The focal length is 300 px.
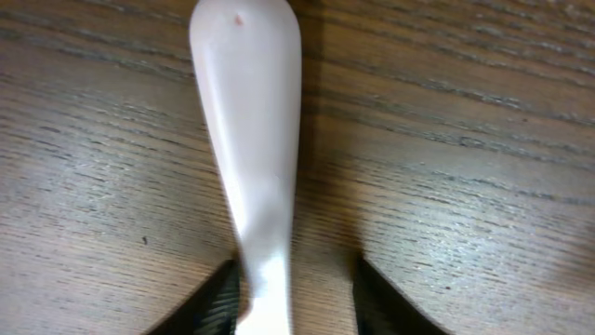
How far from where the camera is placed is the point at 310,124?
74 millimetres

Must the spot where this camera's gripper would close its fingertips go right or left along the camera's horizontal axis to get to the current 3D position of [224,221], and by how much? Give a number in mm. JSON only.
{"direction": "left", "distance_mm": 21}

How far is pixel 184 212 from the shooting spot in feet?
0.289

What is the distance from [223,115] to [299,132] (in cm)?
1.9

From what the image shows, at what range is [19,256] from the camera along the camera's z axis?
3.90 inches

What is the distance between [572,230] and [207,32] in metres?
0.110

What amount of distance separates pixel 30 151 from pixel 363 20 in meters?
0.091

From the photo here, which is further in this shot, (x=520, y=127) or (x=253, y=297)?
(x=253, y=297)

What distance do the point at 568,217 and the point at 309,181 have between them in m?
0.074

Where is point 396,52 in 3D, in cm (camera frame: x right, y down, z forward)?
(2.1, -2.5, 6.6)

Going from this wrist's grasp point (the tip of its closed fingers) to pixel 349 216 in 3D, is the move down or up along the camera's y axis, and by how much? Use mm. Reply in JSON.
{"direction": "up", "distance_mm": 20}

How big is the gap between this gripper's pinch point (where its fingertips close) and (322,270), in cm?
0.9

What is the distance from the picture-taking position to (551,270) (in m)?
0.094

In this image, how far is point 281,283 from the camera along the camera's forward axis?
0.316 feet

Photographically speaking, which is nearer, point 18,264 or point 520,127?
point 520,127

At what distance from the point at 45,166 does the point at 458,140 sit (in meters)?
0.110

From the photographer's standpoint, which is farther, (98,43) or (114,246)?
(114,246)

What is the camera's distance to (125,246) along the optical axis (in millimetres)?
95

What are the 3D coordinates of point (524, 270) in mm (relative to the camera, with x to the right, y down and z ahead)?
(71, 32, 94)

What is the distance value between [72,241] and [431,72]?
115 millimetres

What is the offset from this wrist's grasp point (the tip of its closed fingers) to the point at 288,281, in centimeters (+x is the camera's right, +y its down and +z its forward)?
(-0.2, 0.3, 0.3)

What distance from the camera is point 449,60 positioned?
0.066 meters

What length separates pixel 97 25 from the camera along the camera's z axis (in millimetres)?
65

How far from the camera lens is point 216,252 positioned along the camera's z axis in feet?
0.312

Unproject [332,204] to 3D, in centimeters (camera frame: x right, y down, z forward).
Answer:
(0.9, 1.0, 8.5)
